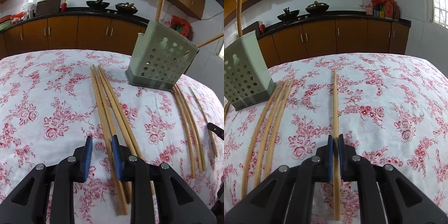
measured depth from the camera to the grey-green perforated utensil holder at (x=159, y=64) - 7 in.
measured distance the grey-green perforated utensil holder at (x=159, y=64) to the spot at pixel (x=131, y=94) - 3 in.
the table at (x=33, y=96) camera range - 5 in.
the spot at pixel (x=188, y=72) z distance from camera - 58 in.
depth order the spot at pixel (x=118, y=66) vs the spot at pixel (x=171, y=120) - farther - The spot at pixel (x=118, y=66).
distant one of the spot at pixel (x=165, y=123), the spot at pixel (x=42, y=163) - The spot at pixel (x=165, y=123).
